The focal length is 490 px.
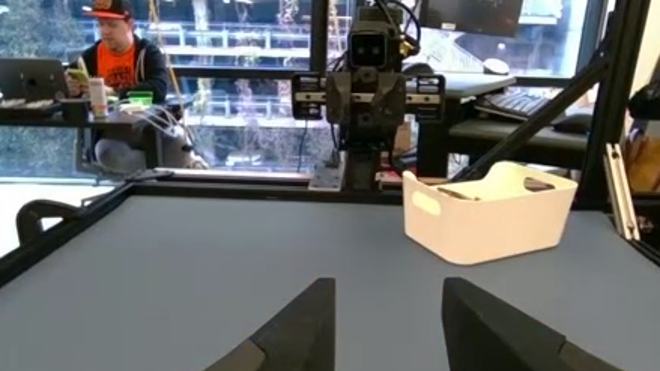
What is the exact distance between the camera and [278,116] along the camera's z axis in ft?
11.679

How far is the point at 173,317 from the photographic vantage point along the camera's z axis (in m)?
0.433

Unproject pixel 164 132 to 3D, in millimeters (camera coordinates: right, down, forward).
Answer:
(-763, -241, 2286)

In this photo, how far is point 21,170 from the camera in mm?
3497

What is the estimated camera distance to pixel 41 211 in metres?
0.624

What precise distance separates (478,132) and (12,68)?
2168 mm

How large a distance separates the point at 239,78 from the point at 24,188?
1.713m

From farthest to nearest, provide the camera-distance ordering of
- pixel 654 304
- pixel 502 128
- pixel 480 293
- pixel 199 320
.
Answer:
pixel 502 128, pixel 654 304, pixel 199 320, pixel 480 293

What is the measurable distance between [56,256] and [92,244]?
43mm

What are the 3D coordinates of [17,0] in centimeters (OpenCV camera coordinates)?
(-204.2, -120.5, 327.8)

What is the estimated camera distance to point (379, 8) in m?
0.605

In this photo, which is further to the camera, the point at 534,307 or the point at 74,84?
the point at 74,84

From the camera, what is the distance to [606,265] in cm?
56.4

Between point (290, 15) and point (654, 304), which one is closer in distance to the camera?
point (654, 304)

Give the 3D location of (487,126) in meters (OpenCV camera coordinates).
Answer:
(0.361, -0.133, 1.108)

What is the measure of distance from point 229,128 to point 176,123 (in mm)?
1167

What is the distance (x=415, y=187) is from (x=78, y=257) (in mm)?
400

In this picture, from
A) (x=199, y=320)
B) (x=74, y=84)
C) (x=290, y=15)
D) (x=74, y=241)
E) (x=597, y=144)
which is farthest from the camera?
(x=290, y=15)

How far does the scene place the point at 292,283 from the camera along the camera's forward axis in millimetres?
503

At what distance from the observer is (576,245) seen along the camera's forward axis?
62.3cm

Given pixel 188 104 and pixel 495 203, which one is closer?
pixel 495 203

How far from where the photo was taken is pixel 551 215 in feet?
1.922

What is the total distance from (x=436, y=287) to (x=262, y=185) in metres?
0.389
